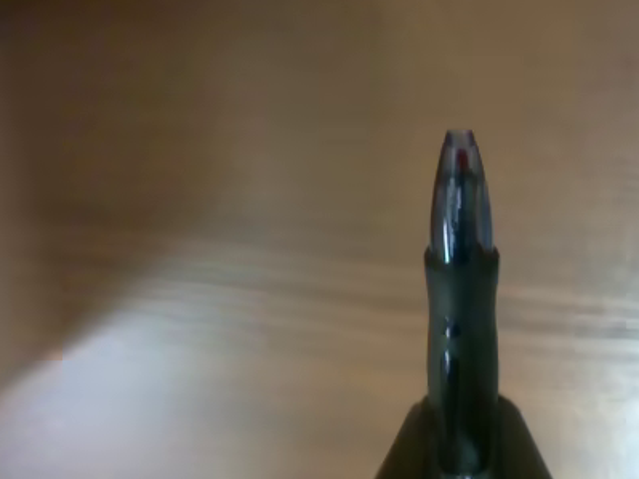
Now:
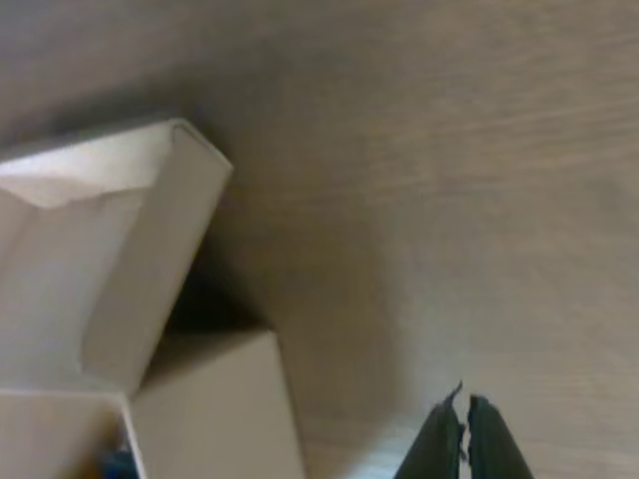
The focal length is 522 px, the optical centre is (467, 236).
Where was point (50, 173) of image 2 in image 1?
out of view
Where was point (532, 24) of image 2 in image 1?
out of view
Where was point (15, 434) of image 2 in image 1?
out of view
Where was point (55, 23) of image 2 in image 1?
out of view
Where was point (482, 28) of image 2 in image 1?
out of view
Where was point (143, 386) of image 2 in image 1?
out of view
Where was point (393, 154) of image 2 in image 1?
out of view
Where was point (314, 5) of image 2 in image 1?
out of view
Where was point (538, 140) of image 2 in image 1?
out of view
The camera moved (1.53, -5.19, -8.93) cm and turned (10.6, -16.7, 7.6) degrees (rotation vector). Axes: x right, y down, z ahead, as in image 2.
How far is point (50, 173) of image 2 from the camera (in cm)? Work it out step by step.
In image 1: out of view, so can't triangulate
Depth by eye ≈ 34.7 cm
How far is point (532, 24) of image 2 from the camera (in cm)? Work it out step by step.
In image 1: out of view, so can't triangulate
Depth by eye ≈ 24.6 cm
